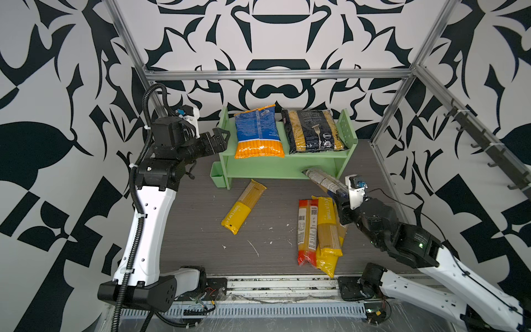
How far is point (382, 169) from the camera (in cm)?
115.1
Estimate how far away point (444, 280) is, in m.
0.44
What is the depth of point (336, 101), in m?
1.08
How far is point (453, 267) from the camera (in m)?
0.43
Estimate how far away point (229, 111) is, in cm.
110.9
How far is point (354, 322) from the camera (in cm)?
69.3
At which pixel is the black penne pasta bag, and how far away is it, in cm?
(313, 130), 80.2 cm
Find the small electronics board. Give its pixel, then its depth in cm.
(375, 313), 71.2 cm
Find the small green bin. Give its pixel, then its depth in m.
(216, 173), 1.053 m
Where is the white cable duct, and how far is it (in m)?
(267, 310), 0.713 m
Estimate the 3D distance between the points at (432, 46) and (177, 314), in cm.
138.6
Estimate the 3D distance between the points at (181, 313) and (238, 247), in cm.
27.8
